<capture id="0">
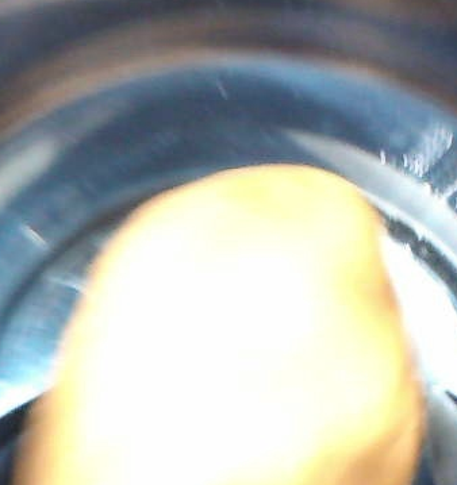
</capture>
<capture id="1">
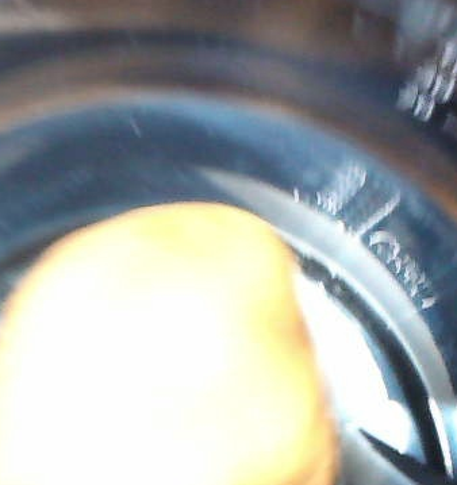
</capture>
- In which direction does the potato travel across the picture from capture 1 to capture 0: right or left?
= right
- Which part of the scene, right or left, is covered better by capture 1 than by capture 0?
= right
